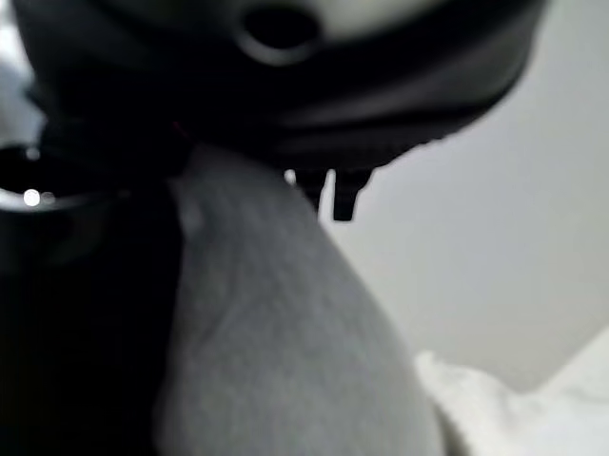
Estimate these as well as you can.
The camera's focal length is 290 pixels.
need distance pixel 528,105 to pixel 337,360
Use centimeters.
About 50.3 centimeters.

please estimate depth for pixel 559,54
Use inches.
About 15.3 inches.

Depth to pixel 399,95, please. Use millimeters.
About 54 millimeters.

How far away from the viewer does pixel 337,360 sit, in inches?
About 2.5 inches.

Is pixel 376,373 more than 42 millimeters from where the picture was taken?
Yes.

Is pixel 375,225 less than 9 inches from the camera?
No.

